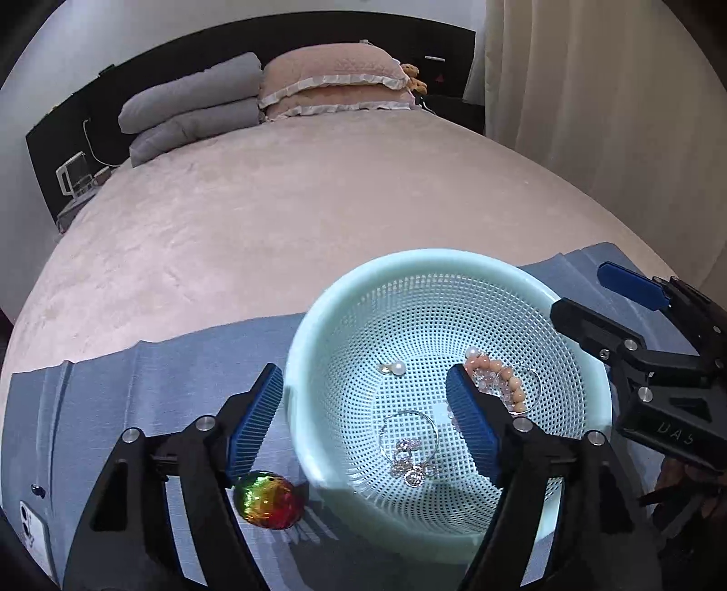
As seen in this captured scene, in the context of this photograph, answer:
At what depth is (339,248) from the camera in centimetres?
32.7

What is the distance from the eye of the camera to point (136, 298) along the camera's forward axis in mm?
272

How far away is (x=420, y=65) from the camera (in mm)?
1210

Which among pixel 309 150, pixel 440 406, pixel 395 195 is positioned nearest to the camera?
pixel 440 406

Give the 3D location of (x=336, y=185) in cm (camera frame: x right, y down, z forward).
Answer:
(-4.4, -18.6, 44.7)

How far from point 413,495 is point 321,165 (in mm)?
555

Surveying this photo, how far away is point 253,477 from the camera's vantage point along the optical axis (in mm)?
143

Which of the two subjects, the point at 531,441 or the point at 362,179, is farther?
the point at 362,179

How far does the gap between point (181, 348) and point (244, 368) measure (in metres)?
0.075

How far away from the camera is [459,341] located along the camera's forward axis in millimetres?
236

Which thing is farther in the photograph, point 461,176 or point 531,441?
point 461,176

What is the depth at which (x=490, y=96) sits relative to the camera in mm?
1132

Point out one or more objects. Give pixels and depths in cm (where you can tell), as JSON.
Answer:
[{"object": "mint perforated basket", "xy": [318, 318], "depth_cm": 16.3}, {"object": "blue cloth", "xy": [136, 387], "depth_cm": 18.9}, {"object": "pearl earring", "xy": [395, 367], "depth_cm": 21.6}, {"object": "thin hoop", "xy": [409, 439]}, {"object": "white phone", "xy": [32, 532]}, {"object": "peach bead bracelet", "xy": [509, 380]}]

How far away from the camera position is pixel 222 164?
57.3cm

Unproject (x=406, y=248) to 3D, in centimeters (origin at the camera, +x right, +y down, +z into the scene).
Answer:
(5.2, -5.6, 32.8)

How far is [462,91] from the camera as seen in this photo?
4.519 ft

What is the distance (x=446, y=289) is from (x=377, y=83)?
117.5 cm

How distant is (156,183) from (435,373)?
0.787 m
